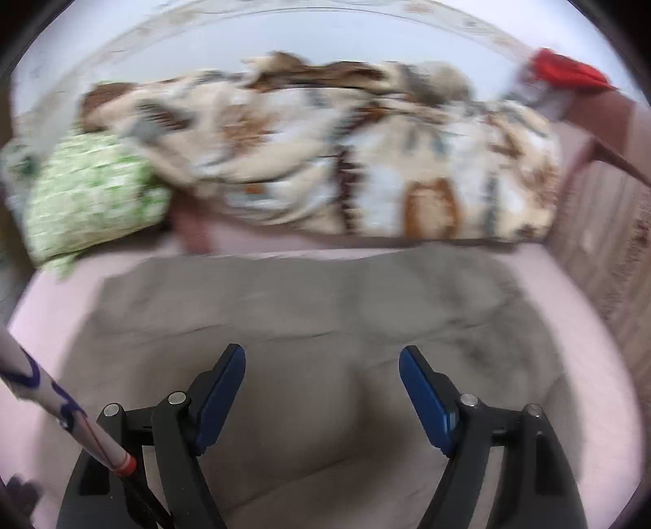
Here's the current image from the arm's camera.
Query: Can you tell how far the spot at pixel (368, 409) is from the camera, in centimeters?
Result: 13.2
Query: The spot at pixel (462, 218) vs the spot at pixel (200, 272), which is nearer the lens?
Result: spot at pixel (200, 272)
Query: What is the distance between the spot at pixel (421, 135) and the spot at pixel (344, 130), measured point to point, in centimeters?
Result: 13.9
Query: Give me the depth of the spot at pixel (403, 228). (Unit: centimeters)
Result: 38.6
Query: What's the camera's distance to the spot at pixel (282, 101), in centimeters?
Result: 35.3
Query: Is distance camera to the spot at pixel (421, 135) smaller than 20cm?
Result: Nope
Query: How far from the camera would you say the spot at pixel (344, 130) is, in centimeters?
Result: 34.4
